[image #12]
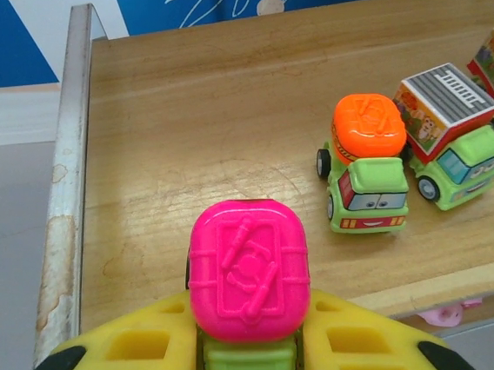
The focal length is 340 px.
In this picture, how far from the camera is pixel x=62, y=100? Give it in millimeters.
154 mm
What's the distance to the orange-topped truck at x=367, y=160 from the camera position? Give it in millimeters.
124 mm
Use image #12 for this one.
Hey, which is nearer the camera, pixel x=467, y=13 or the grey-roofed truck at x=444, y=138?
the grey-roofed truck at x=444, y=138
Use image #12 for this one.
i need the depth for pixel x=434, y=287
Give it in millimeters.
130 mm
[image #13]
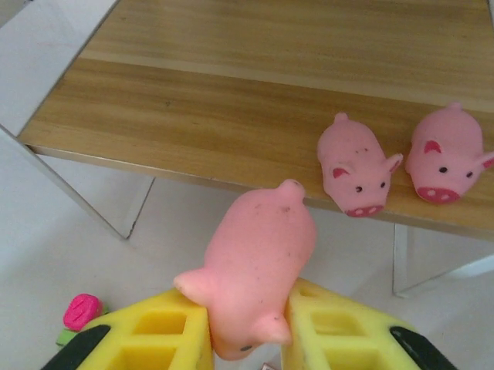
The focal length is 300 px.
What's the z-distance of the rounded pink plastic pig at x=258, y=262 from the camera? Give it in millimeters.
76 mm
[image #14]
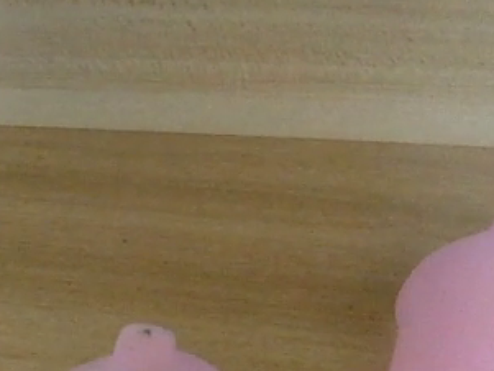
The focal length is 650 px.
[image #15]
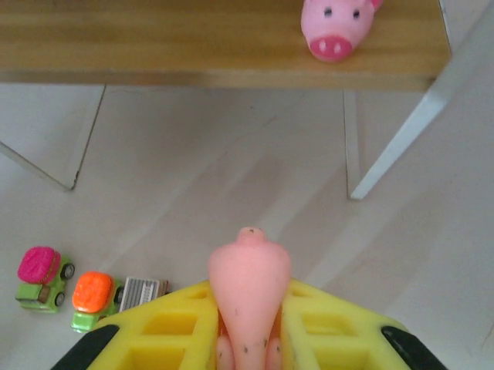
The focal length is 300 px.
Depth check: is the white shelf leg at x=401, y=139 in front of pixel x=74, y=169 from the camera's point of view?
yes
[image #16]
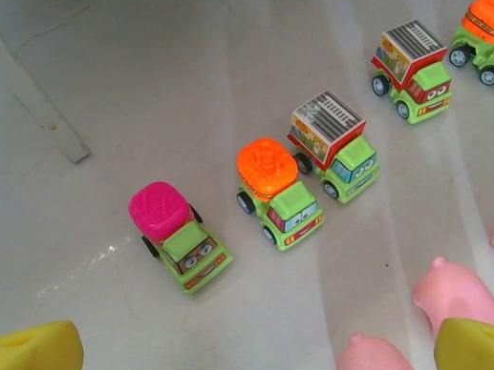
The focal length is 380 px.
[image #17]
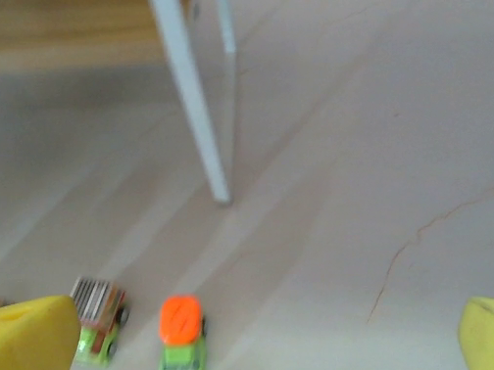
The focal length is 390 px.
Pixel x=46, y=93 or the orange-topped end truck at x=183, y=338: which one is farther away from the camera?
pixel x=46, y=93
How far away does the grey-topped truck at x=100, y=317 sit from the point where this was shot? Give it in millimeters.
249 mm
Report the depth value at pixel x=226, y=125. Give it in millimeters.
376 mm
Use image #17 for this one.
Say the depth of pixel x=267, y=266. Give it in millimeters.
294 mm
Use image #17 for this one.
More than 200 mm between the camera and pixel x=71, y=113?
yes
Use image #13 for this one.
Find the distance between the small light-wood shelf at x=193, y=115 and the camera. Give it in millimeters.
188 mm
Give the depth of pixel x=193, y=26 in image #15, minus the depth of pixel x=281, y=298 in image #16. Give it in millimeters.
-31 mm
